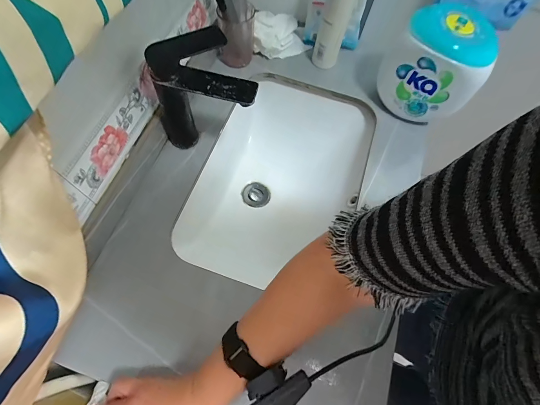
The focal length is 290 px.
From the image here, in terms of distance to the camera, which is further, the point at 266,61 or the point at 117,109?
the point at 266,61

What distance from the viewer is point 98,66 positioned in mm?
445

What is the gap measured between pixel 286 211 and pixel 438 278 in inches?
17.89

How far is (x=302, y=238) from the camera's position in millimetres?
616

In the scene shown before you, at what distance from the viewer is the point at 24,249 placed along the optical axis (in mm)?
182

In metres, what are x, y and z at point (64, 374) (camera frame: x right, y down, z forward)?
(-0.270, 0.227, 0.373)

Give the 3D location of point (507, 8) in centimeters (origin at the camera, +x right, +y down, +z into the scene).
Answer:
(52.3, -42.8, 65.6)

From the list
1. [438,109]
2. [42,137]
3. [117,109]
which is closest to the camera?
[42,137]

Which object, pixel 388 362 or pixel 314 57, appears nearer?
pixel 388 362

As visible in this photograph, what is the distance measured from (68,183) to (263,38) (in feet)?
1.49

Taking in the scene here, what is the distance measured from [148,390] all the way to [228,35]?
1.941ft

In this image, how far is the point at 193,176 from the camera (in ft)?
1.78

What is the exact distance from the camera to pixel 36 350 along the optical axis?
0.15 m

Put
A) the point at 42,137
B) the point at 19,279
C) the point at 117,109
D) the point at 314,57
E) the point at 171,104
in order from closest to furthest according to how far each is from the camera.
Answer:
1. the point at 19,279
2. the point at 42,137
3. the point at 117,109
4. the point at 171,104
5. the point at 314,57

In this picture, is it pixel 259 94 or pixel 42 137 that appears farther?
pixel 259 94

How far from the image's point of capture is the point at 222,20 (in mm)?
535

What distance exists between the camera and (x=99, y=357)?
0.40 m

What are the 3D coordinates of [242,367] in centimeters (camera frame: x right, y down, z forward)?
(-2.8, 16.4, 28.4)

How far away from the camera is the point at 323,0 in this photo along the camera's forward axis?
0.60 m

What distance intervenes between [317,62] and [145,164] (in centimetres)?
41.4

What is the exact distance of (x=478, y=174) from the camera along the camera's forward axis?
17.9 cm

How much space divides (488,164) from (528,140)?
0.072 ft

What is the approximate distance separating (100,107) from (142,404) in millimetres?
447
